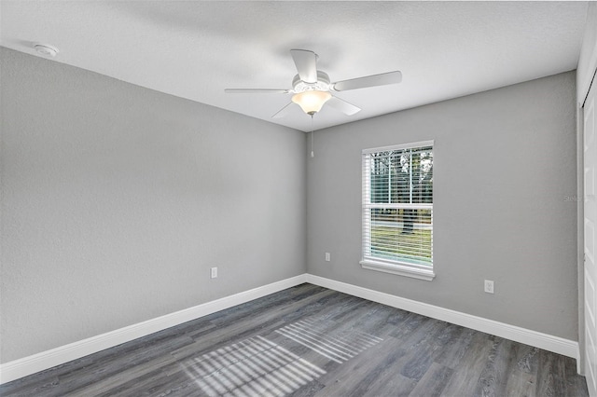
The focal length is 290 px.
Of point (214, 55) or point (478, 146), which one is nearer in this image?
point (214, 55)

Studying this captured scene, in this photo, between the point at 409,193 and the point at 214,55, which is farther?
the point at 409,193

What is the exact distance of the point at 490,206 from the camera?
9.31ft

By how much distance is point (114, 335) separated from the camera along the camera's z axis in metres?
2.59

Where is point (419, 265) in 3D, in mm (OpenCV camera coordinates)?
(1413, 780, 3408)

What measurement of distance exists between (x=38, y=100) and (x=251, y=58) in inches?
65.3

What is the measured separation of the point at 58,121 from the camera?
7.61 ft

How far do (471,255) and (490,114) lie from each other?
1414mm

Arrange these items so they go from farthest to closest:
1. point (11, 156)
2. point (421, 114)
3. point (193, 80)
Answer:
point (421, 114) > point (193, 80) > point (11, 156)

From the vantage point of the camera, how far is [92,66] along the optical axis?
239 centimetres

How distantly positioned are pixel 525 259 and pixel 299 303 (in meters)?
2.40

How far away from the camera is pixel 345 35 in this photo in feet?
6.38

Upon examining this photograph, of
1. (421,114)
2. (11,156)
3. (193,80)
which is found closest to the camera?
(11,156)

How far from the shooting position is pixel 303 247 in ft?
14.9

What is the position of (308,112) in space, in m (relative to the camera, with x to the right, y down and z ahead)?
(0.08, -0.69, 2.31)

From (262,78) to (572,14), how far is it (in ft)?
6.95

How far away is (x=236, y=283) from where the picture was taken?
362 cm

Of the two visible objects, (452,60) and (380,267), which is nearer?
(452,60)

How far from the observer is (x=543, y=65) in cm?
233

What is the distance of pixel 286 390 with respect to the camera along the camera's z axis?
2025mm

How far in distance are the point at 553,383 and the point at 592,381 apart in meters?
0.31

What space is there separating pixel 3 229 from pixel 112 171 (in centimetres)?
83

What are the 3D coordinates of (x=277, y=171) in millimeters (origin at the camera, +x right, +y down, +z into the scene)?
(-299, -391, 4145)
